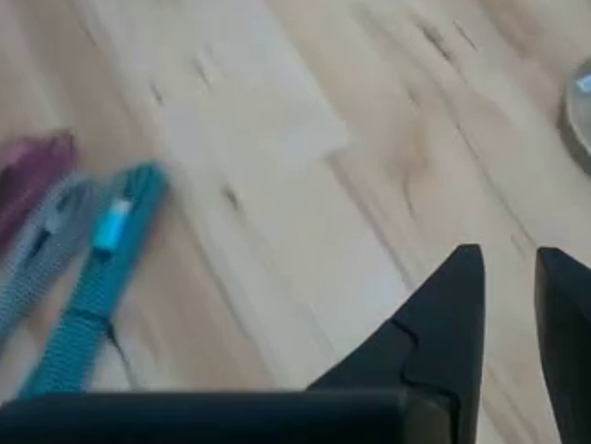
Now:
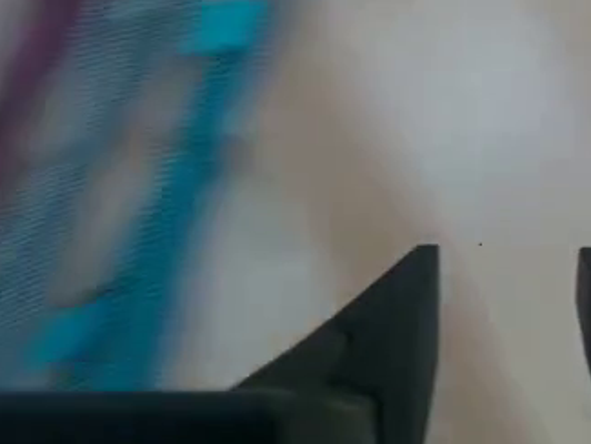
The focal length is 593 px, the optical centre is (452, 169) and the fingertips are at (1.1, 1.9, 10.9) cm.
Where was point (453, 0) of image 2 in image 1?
[283, 199]
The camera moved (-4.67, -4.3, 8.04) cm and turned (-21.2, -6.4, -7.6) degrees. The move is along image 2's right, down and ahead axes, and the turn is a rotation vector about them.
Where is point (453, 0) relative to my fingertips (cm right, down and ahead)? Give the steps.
Match in image 1: (283, 199)
Lens distortion: small
Without the rotation = (283, 199) rotated by (21.2, 6.4, 7.6) degrees = (358, -44)
Parallax in x = 358 − 453 = -95 px
Pixels from centre = 358 − 452 = -94 px
Depth = (focal length × move right − pixels from centre × move ahead) ÷ parallax = (593 × (-4.67) − (-94) × 8.04) ÷ (-95) = (-2769.31 − (-755.76)) ÷ (-95) = -2013.55 ÷ (-95) = 21.2 cm
Right of the camera = (x − centre x) × depth ÷ focal length = (453 − 452) × 21.2 ÷ 593 = 0.0 cm
Down from the camera = (y − centre y) × depth ÷ focal length = (0 − 169) × 21.2 ÷ 593 = -6.0 cm
Offset = (right, down, depth) − fingertips = (0.0, -6.0, 21.2) − (1.1, 1.9, 10.9) = (-1.1, -7.9, 10.3) cm
Is that point where the fingertips would close? no
